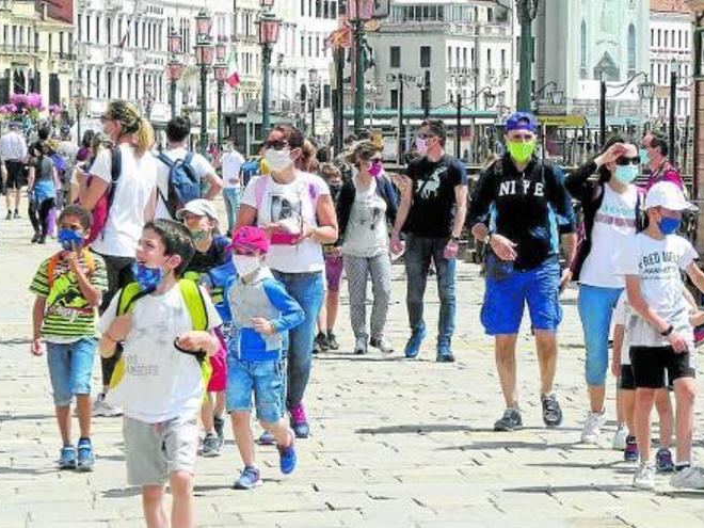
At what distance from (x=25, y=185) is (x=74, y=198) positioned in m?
37.6

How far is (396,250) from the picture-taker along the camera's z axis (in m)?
20.3

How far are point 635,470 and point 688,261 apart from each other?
1173 millimetres

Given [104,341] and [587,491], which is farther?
[587,491]

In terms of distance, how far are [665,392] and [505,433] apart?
7.88 feet

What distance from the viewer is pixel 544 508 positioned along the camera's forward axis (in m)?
12.2

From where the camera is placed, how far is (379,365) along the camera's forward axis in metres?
19.9

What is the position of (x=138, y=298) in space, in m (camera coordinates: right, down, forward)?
(-0.83, 0.13, 10.62)

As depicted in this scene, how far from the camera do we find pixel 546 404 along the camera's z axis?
1546cm

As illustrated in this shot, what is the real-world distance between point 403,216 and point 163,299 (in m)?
10.2

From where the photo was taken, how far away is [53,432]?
15271mm

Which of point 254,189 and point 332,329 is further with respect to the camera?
point 332,329

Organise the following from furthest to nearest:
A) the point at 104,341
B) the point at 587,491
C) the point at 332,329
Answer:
the point at 332,329
the point at 587,491
the point at 104,341

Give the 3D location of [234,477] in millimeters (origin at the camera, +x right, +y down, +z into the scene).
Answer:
(-577, 1044, 13320)

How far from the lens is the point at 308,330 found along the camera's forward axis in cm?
1440

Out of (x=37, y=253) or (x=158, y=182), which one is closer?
(x=158, y=182)

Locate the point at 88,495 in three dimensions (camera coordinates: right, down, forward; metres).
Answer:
(-1.23, 1.08, 12.69)

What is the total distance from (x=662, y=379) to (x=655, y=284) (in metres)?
0.45

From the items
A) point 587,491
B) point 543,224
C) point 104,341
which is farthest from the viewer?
point 543,224

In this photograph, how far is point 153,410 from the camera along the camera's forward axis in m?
10.5

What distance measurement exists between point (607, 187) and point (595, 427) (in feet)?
4.32

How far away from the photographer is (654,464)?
13.3m

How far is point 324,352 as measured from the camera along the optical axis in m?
21.0
